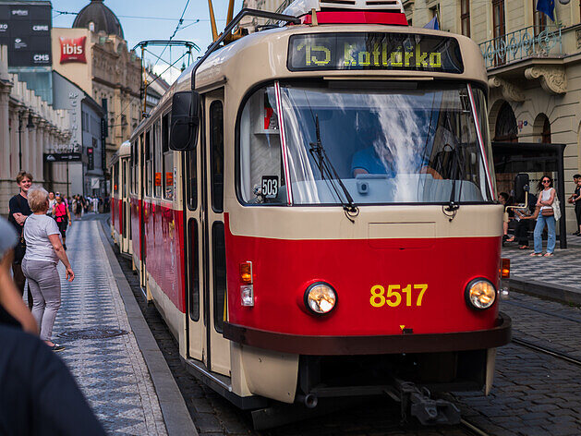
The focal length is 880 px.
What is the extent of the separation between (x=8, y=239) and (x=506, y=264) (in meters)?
4.61

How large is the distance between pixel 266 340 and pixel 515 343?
15.8ft

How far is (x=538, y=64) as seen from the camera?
25.9 metres

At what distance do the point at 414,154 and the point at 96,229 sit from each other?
1434 inches

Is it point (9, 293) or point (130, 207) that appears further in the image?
point (130, 207)

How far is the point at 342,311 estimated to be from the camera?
18.1ft

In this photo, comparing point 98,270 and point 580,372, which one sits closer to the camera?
point 580,372

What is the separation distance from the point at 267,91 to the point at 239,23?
2.30 m

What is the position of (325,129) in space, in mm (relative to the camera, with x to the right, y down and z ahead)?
(228, -578, 5778)

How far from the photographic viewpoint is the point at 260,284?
18.8ft

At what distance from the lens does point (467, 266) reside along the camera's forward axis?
18.9ft

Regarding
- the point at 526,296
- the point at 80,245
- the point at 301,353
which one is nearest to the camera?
the point at 301,353

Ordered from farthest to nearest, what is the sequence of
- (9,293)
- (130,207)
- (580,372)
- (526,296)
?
1. (130,207)
2. (526,296)
3. (580,372)
4. (9,293)

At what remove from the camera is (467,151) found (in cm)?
610

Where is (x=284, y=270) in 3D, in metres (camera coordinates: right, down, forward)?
(-0.04, 0.33, 5.57)

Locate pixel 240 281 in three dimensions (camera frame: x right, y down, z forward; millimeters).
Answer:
(-335, 422, 5916)

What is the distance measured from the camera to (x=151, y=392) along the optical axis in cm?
719

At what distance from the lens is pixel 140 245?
1499 centimetres

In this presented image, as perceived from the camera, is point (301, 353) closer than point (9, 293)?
No

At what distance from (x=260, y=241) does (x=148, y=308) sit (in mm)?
7599

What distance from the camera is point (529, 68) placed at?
26175 millimetres

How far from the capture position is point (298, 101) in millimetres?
5856

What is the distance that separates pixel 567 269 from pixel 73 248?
15.5 m
